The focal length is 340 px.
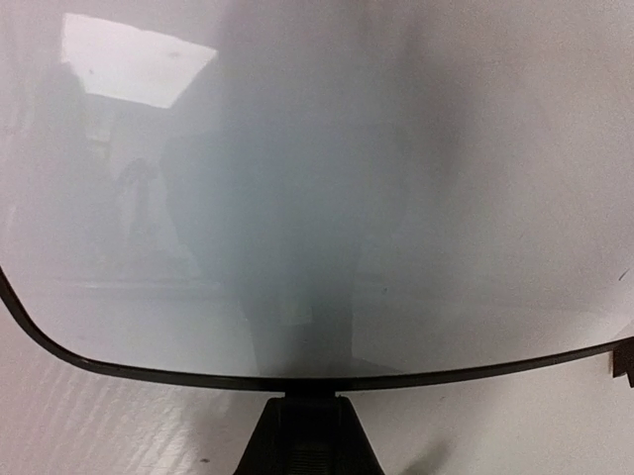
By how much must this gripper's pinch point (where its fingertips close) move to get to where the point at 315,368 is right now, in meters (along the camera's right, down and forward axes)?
(0.000, -0.007, 0.016)

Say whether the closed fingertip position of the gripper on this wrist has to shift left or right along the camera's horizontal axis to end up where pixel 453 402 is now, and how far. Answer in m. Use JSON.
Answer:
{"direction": "right", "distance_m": 0.054}

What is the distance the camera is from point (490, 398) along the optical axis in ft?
0.384

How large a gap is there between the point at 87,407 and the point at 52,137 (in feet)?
0.322

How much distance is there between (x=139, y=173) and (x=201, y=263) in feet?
0.123

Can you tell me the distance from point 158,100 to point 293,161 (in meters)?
0.052

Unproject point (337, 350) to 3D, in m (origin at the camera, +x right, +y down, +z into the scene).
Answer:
(0.009, 0.038, 0.111)

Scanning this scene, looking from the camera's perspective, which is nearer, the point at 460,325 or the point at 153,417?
the point at 153,417

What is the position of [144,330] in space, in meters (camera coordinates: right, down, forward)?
(-0.056, 0.031, 0.104)

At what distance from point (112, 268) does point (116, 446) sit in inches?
2.49

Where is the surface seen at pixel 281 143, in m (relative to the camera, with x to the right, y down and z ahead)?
(-0.009, -0.031, 0.109)

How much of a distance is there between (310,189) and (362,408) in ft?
0.258

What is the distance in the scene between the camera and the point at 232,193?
0.107m

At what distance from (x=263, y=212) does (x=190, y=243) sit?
2.6 cm

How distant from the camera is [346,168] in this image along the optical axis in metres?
0.113

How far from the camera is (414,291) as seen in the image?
0.116m

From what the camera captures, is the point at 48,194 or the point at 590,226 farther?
the point at 590,226

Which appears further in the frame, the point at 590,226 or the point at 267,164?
the point at 590,226

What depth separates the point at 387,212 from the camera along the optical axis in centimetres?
11.5

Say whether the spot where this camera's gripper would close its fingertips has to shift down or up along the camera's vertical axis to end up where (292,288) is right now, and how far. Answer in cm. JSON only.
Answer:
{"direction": "up", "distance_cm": 3.5}

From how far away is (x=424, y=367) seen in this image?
0.378 feet

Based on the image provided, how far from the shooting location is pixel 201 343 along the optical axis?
0.106 meters

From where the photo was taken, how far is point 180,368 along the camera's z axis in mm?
105

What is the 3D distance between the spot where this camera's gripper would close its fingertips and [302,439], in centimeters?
1.1

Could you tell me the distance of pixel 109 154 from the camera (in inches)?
4.00
